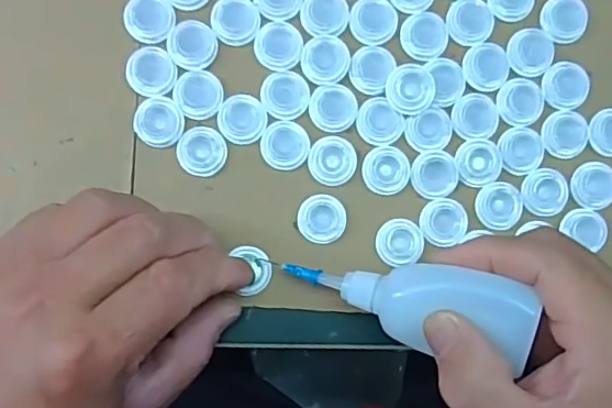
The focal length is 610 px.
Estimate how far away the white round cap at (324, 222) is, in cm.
29.0
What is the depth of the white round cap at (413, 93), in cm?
28.8
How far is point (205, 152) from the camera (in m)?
0.285
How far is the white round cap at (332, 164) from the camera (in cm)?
28.9
